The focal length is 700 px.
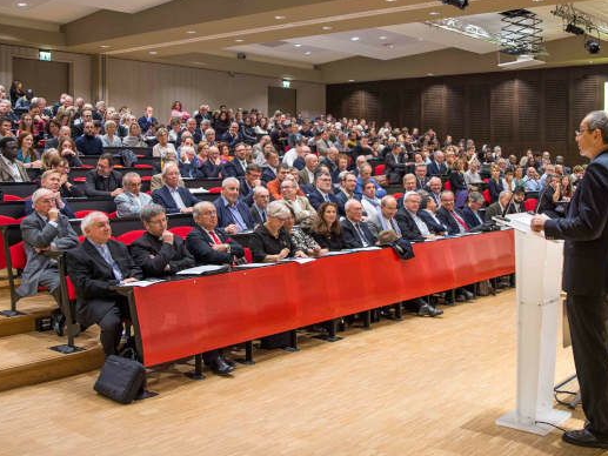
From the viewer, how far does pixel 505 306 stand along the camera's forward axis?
22.4ft

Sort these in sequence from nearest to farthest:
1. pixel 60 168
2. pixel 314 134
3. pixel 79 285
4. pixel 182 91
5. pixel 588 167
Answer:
pixel 588 167
pixel 79 285
pixel 60 168
pixel 314 134
pixel 182 91

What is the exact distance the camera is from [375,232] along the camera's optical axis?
6.61 metres

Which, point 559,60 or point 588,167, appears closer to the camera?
point 588,167

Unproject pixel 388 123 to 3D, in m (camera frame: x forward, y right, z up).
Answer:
(17.85, 2.17, 2.66)

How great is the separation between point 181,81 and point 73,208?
11510 millimetres

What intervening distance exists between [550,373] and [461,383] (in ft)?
2.81

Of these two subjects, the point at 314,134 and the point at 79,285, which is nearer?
the point at 79,285

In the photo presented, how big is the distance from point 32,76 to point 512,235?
11173 millimetres

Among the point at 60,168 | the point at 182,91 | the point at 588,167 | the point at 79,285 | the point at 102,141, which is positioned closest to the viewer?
the point at 588,167

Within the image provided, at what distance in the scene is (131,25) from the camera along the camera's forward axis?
43.0 feet

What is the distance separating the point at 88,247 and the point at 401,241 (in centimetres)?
278

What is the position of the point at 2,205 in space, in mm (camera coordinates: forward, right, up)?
(5872, -2506, 193)

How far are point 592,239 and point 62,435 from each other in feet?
8.81

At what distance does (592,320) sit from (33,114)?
28.5ft

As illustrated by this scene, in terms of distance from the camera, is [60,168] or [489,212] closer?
[60,168]

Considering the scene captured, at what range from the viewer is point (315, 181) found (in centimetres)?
815

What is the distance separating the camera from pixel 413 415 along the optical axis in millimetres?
3853

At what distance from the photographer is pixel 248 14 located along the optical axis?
36.9ft

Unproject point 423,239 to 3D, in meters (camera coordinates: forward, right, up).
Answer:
(6.67, 1.14, -0.10)

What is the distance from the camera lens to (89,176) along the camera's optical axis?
7.43 metres

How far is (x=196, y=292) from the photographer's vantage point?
449cm

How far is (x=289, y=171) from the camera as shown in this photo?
8160mm
